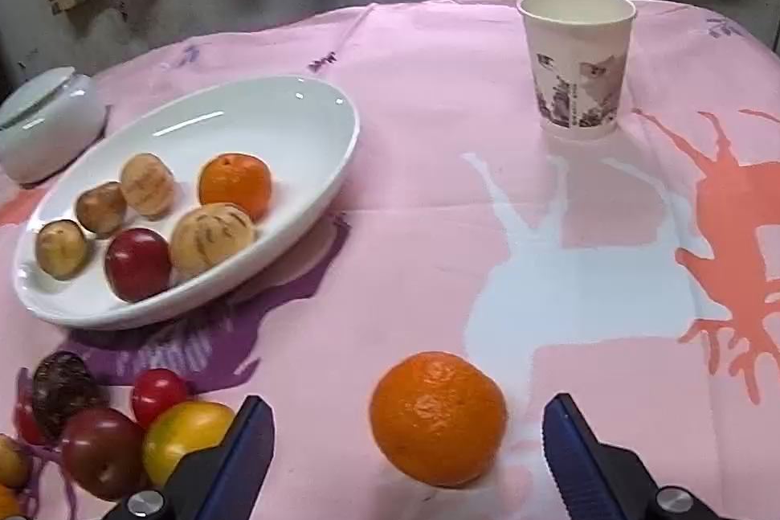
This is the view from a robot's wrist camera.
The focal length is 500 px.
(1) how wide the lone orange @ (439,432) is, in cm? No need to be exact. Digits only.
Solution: 5
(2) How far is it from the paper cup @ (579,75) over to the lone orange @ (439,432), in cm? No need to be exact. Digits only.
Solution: 22
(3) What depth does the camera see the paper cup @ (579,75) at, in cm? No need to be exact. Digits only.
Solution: 26
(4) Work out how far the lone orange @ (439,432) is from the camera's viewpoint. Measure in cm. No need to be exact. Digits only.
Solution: 14
